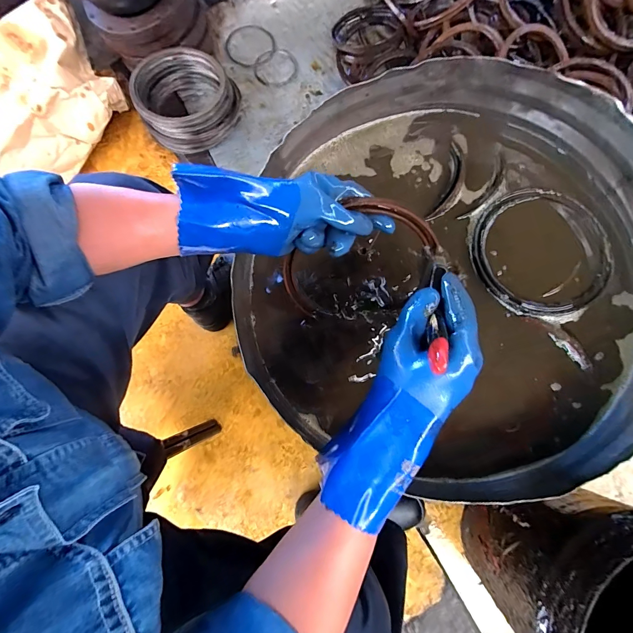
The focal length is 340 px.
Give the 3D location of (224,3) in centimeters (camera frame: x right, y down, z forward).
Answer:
(-24.1, -81.8, 89.6)

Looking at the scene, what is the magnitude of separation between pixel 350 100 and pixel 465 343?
384 millimetres

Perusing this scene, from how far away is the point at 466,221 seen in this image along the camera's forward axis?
511 millimetres

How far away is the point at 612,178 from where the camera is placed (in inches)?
19.79

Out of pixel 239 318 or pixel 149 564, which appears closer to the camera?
pixel 149 564

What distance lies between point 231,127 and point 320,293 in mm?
573

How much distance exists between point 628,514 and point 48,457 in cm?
64.2

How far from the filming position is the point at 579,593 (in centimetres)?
39.2

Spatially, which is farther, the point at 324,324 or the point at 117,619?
the point at 324,324

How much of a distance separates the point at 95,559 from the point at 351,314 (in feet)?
1.21

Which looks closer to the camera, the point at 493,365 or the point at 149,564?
the point at 149,564

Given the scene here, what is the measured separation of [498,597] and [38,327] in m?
0.74

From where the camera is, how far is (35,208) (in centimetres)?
28.0

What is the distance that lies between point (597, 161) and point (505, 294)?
246 mm

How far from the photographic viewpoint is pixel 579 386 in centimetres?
46.3

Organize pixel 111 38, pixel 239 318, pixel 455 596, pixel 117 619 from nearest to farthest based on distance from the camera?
pixel 117 619, pixel 239 318, pixel 455 596, pixel 111 38

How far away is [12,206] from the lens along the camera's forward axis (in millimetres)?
272

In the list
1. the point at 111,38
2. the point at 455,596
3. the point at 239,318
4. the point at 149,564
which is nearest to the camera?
the point at 149,564

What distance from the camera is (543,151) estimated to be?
537 mm

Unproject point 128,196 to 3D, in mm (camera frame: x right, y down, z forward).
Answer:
(-178, -113, 325)

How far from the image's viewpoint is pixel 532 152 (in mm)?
544

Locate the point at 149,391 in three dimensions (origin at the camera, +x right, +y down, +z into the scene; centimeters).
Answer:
(-38.3, 17.1, 78.8)

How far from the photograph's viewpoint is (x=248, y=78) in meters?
0.89
